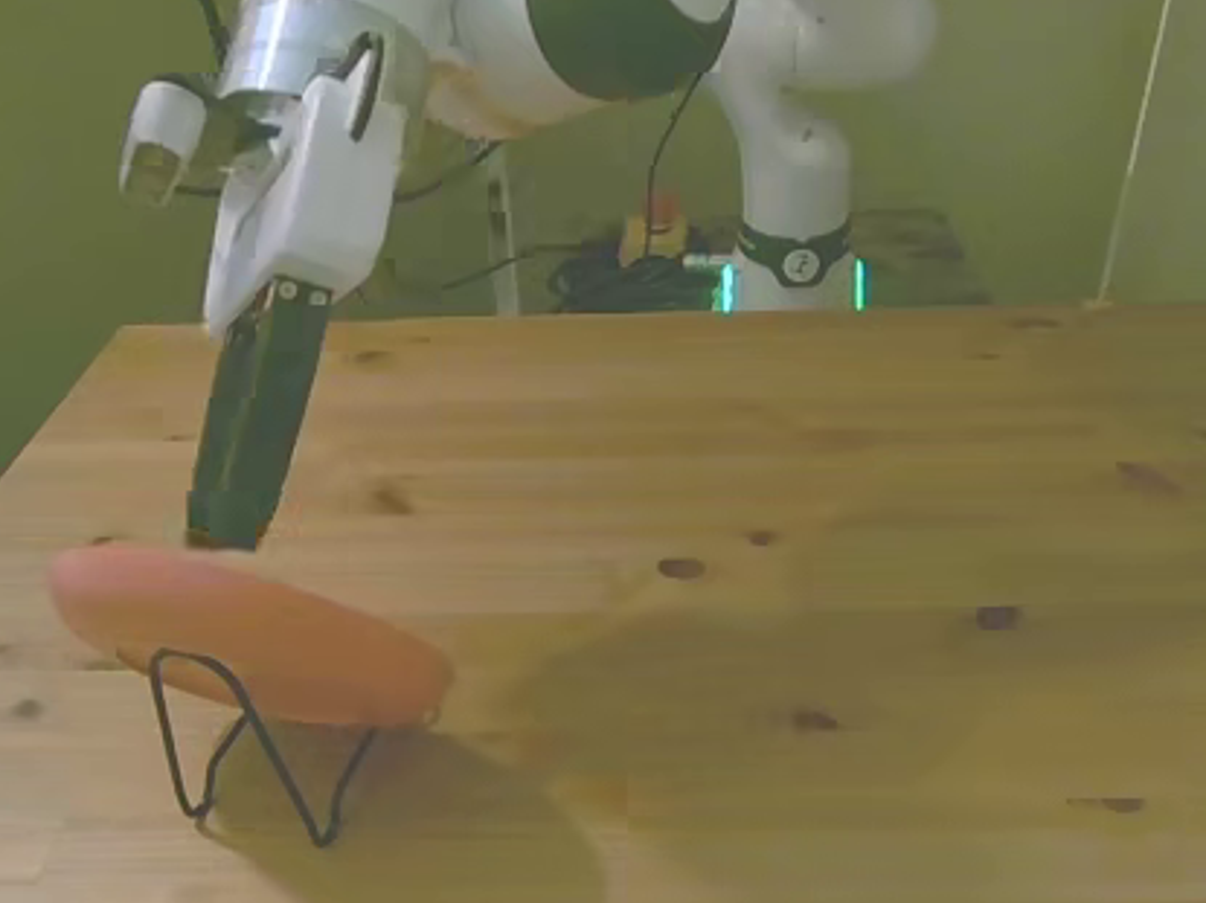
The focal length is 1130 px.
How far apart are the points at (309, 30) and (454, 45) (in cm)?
8.8
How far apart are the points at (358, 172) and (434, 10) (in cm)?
13.6
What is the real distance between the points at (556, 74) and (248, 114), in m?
0.133
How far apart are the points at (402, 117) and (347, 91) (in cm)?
2.1
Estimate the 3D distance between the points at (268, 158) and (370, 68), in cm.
9.5
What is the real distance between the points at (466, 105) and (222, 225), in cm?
13.2
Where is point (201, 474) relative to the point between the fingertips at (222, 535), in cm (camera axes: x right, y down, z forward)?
-2.2, -2.2, 3.6
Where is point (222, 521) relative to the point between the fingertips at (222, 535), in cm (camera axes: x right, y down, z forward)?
1.6, -1.1, -4.5
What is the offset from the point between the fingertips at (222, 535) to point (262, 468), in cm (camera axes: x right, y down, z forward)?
2.9, -3.0, -4.0
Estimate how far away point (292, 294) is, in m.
0.417
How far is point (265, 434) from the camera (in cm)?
41.8
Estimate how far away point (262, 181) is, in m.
0.492
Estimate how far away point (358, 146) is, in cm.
40.0
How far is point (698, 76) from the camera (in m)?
0.507
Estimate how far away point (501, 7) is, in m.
0.504
